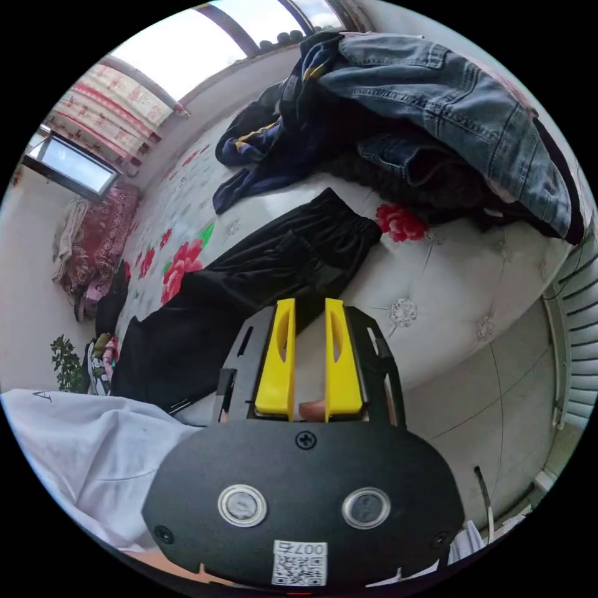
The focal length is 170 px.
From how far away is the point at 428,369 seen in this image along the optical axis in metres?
0.17

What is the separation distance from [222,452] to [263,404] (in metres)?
0.02

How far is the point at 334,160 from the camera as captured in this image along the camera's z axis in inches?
10.11

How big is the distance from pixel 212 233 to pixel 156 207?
34.60 inches

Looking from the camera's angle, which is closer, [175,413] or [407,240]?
[407,240]

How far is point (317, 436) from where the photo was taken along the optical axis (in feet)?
0.15

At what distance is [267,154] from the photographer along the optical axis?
286mm

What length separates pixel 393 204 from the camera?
0.746ft

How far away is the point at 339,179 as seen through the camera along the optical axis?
0.893 feet

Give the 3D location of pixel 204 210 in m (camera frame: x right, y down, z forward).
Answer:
(-0.288, -0.285, 0.431)

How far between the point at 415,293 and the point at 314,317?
5.31 inches

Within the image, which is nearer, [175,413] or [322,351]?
[322,351]

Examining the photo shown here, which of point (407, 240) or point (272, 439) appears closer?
point (272, 439)

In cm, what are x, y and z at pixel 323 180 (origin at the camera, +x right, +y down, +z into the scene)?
(4.5, -23.9, 28.4)

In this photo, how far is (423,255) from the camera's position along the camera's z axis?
19.6 cm

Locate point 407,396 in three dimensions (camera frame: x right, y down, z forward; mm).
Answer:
(127, 107, 168)

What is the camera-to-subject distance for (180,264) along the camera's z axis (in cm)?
40.9

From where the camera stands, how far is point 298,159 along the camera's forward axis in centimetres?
27.4

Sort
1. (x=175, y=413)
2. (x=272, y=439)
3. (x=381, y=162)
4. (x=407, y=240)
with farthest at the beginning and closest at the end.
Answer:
(x=175, y=413) > (x=407, y=240) > (x=381, y=162) > (x=272, y=439)

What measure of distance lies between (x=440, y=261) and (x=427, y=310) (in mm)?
73

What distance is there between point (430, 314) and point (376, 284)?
0.08 metres

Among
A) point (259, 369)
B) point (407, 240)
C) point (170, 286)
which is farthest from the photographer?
point (170, 286)

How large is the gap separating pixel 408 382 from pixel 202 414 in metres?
0.36
